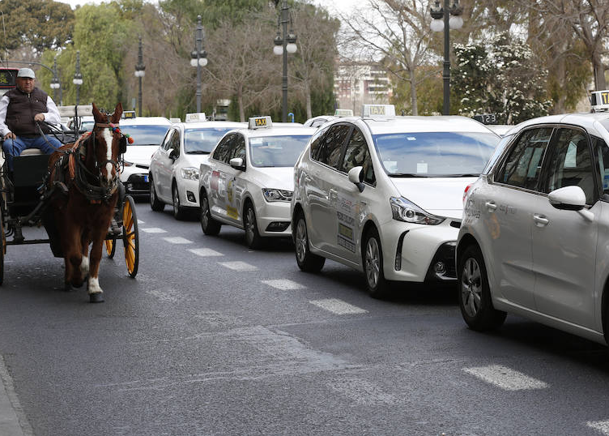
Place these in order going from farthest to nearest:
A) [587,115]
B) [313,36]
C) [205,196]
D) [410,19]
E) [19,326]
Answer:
[313,36] → [410,19] → [205,196] → [19,326] → [587,115]

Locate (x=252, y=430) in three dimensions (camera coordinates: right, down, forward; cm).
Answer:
(-28, 112, 607)

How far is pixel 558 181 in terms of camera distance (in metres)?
7.85

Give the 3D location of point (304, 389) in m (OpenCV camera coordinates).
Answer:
(0.00, 1.05, 7.04)

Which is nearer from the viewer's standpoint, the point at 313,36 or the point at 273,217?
the point at 273,217

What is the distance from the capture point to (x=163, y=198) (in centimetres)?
2196

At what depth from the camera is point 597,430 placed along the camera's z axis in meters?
5.94

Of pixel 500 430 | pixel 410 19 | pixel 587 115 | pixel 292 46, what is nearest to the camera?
pixel 500 430

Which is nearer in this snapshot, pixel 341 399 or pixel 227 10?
pixel 341 399

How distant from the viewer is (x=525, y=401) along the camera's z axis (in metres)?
6.62

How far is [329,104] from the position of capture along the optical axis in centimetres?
7016

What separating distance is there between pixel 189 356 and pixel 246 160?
27.3 feet

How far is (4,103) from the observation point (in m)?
12.6

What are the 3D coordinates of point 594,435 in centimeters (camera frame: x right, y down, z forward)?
(146, 110, 585)

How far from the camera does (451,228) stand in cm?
1042

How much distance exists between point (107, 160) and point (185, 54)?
213 ft

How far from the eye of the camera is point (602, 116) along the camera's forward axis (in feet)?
25.6

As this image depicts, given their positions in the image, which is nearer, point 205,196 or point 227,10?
point 205,196

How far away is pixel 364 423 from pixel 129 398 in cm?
154

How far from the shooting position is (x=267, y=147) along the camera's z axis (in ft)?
54.8

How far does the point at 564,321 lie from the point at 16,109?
7.13 metres

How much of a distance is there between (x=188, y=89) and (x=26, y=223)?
60.5m

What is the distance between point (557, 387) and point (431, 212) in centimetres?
374
